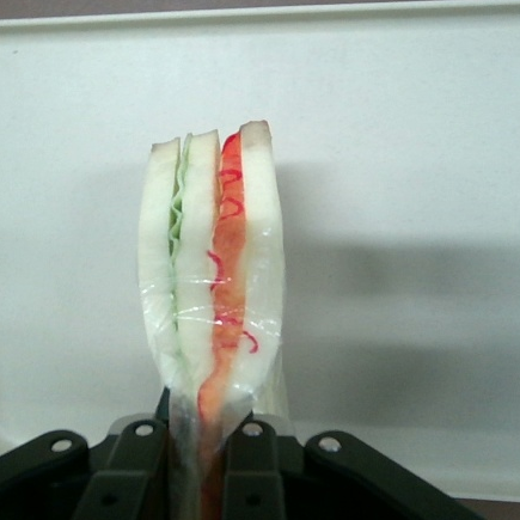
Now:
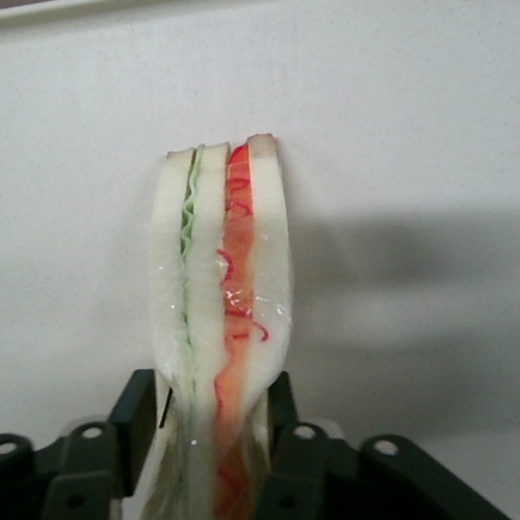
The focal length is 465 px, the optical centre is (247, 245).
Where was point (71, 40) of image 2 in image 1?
[164, 43]
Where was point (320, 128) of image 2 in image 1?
[355, 136]
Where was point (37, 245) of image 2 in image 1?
[113, 205]
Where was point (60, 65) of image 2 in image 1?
[152, 62]
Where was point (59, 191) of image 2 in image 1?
[137, 163]
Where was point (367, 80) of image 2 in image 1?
[396, 102]
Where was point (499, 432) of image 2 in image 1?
[469, 396]
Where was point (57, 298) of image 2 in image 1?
[123, 250]
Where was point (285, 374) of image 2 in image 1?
on the gripper
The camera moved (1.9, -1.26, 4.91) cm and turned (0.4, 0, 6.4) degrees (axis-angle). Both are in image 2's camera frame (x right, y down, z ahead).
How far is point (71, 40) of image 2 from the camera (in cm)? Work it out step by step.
Same point in image 1: (164, 43)
Lens distortion: small
Without the rotation = (164, 43) rotated by (-0.4, 0, -6.4) degrees = (142, 57)
Parallax in x = 142 − 71 = 71 px
Pixels from centre = 142 − 247 = -105 px
Depth = (focal length × move right − pixels from centre × move ahead) / parallax = (465 × 1.9 − (-105) × 4.91) / 71 = (883.5 − (-515.55)) / 71 = 1399.05 / 71 = 19.7 cm
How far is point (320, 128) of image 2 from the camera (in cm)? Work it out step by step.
Same point in image 1: (355, 136)
Lens distortion: small
Without the rotation = (355, 136) rotated by (-0.4, 0, -6.4) degrees = (342, 128)
Parallax in x = 342 − 320 = 22 px
Pixels from centre = 342 − 247 = 95 px
Depth = (focal length × move right − pixels from centre × move ahead) / parallax = (465 × 1.9 − 95 × 4.91) / 22 = (883.5 − 466.45) / 22 = 417.05 / 22 = 19.0 cm
